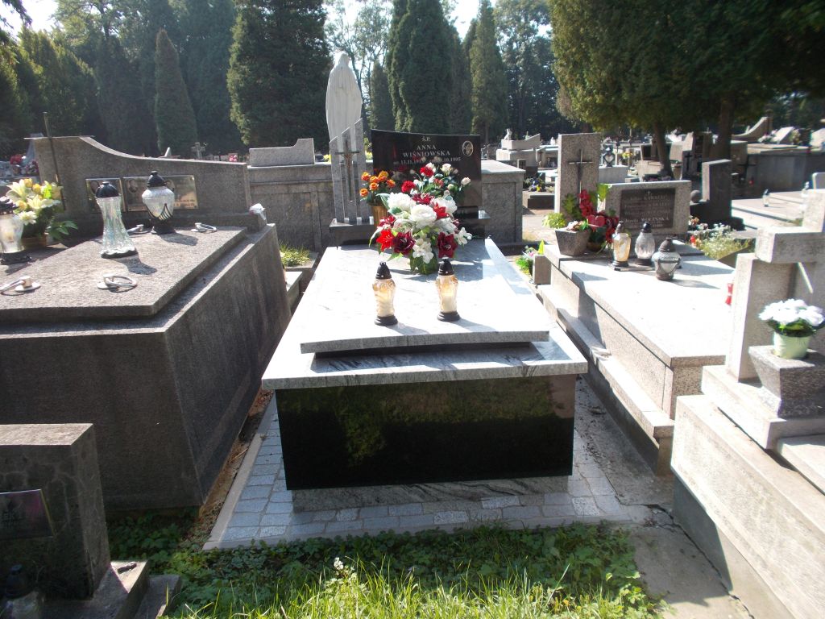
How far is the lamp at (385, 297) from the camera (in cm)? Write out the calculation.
Opposite edges: (382, 261), (386, 326)
Actual size ≈ 26.7 cm
Size in the image = √((386 - 382)² + (326 - 261)²) = 65 px
Focal length ≈ 620 px
Depth = focal length · actual size / size in the image = 620 · 26.7 / 65 = 254.7 cm
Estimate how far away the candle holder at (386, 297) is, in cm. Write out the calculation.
Opposite edges: (382, 261), (386, 326)
Actual size ≈ 26.7 cm
Size in the image = √((386 - 382)² + (326 - 261)²) = 65 px
Depth = focal length · actual size / size in the image = 620 · 26.7 / 65 = 254.7 cm
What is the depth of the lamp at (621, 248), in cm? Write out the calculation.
Opposite edges: (621, 221), (619, 270)
Actual size ≈ 31.6 cm
Size in the image = √((621 - 619)² + (270 - 221)²) = 49 px
Depth = focal length · actual size / size in the image = 620 · 31.6 / 49 = 399.8 cm
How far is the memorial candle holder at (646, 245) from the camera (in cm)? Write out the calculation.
Opposite edges: (648, 221), (642, 265)
Actual size ≈ 25.8 cm
Size in the image = √((648 - 642)² + (265 - 221)²) = 44 px
Depth = focal length · actual size / size in the image = 620 · 25.8 / 44 = 363.5 cm
